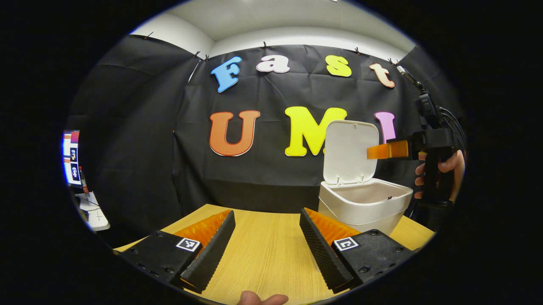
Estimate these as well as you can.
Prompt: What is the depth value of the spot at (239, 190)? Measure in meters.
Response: 0.662 meters

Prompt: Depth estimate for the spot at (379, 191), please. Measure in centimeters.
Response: 28.8 centimeters

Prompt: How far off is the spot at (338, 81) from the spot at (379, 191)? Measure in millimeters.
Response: 754 millimeters

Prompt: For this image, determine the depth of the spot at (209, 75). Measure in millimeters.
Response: 756 millimeters

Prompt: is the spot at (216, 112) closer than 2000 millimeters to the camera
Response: yes

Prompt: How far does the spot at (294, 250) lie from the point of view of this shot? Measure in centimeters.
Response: 33.2 centimeters

